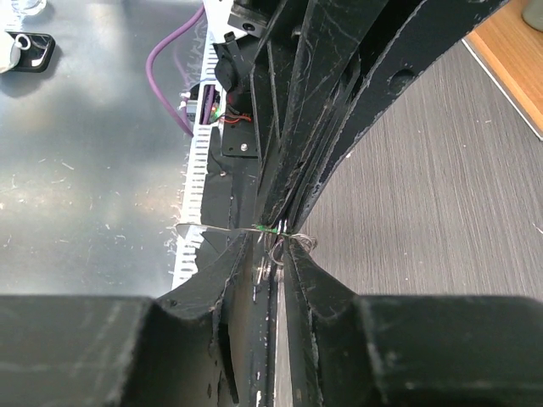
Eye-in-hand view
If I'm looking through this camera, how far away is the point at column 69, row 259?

0.443 m

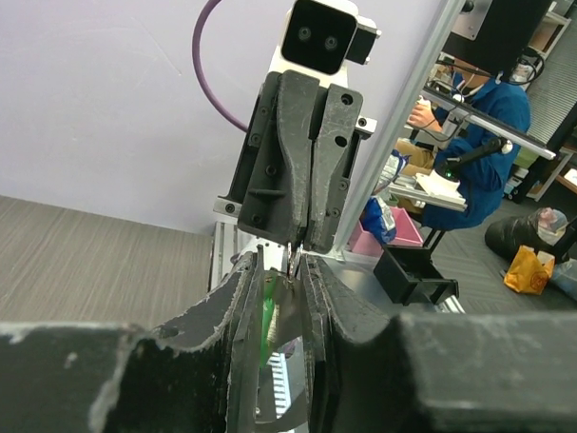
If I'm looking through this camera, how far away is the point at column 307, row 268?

0.127 m

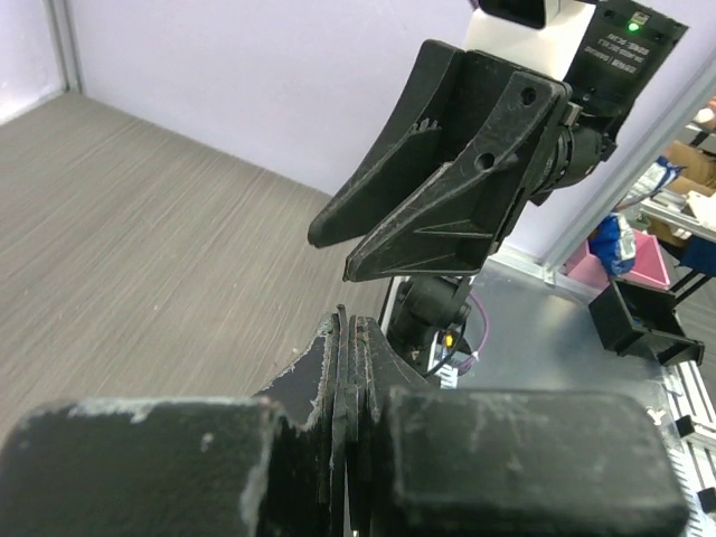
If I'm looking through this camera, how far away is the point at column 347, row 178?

0.866 m

